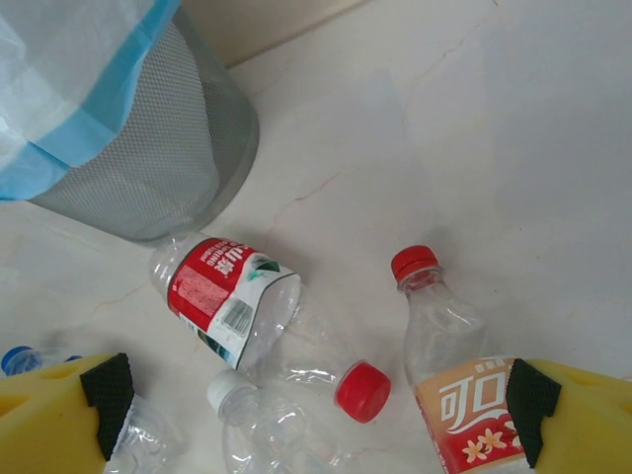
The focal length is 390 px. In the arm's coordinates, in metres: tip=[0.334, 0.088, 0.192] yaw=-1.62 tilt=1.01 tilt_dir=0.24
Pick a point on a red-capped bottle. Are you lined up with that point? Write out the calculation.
Red-capped bottle: pixel (449, 375)
Spot straight below the gripper: (424, 408)
Offset right in the image ≈ 0.015 m
Offset up in the image ≈ 0.015 m
Image right, in the arm's axes = (cos(yaw), sin(yaw)) = (cos(-1.62), sin(-1.62)) = (-0.049, -0.999)
Image up, in the arm's axes = (-sin(yaw), cos(yaw)) = (0.999, -0.049)
Move = offset right × image right + offset up × image up = 0.015 × (-0.049, -0.999) + 0.015 × (0.999, -0.049) = (0.014, -0.016) m
Goal = tip + move = (0.334, 0.088) + (0.014, -0.016) = (0.348, 0.072) m
Distance to move = √(0.014² + (-0.016)²) = 0.021 m
Lined up (within 0.02 m)? 0.021 ≥ 0.02, so no
